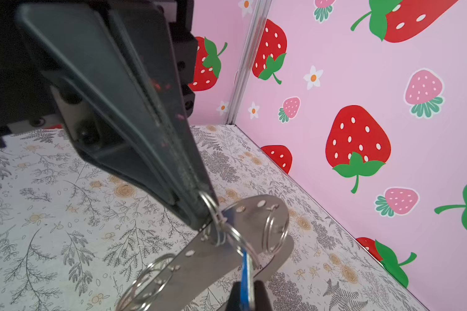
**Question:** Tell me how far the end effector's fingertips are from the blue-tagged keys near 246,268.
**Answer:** 16mm

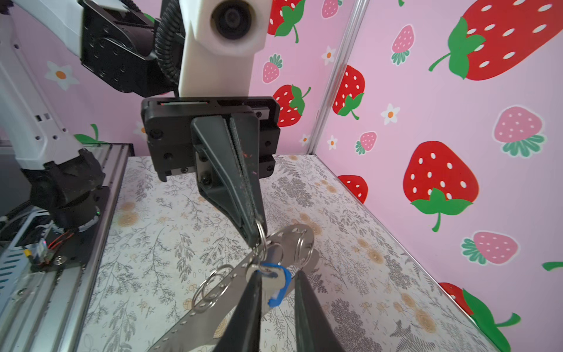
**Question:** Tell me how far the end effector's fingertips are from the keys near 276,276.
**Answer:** 24mm

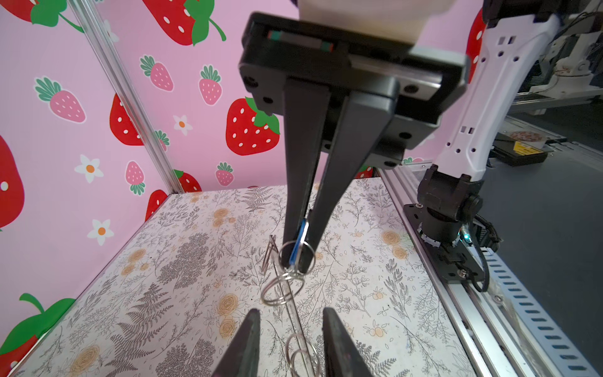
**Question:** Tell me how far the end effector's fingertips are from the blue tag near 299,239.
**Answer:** 33mm

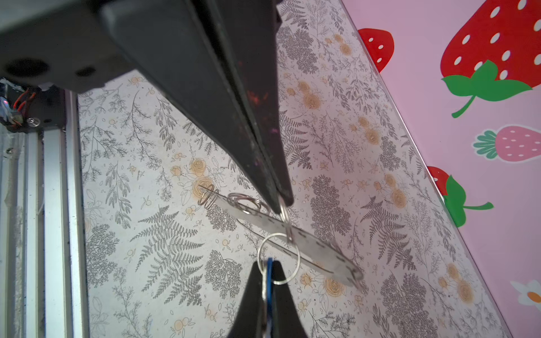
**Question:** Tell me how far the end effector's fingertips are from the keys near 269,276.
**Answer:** 15mm

